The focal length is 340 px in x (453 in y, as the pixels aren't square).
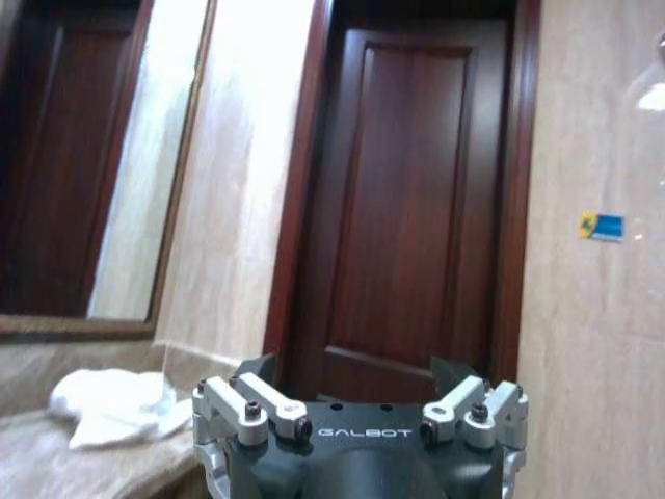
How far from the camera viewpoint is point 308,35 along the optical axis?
1.247 meters

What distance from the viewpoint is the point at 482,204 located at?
1168 mm

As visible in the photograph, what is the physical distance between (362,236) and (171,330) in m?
0.735

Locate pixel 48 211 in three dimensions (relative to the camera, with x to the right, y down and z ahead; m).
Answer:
(-1.260, -0.132, 1.468)

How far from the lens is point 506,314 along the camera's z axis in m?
1.004

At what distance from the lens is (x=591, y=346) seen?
967 millimetres

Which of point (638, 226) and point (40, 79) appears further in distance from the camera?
point (40, 79)

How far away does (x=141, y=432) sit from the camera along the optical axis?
77.9 cm

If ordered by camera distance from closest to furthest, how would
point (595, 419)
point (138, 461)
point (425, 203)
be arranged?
point (138, 461), point (595, 419), point (425, 203)

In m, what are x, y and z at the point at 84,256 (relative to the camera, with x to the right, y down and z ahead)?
(-1.051, 0.013, 1.400)

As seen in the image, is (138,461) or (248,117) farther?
(248,117)

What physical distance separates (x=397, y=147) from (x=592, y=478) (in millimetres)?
956

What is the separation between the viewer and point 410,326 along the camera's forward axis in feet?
3.826

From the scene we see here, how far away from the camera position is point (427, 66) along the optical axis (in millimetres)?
1277

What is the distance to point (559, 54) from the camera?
1091mm

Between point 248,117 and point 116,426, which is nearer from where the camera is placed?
point 116,426

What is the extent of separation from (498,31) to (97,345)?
1512 millimetres

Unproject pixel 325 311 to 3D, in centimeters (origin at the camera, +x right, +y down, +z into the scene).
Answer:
(-4.2, 16.0, 122.7)

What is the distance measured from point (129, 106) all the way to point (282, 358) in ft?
3.322

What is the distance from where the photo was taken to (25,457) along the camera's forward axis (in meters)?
0.628

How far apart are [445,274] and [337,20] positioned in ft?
2.767

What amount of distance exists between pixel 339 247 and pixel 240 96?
0.579 m

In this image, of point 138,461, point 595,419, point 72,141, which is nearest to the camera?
point 138,461
